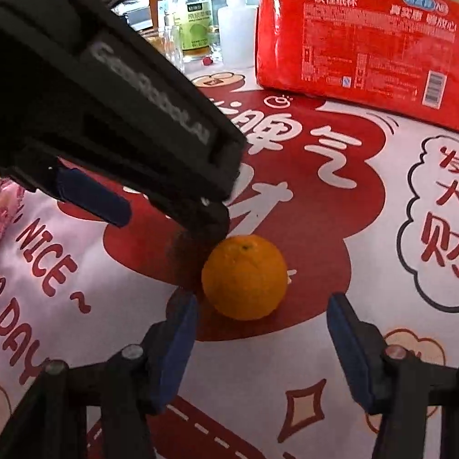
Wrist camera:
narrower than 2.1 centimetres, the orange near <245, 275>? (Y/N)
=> N.
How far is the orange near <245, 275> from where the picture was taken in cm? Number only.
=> 11.5
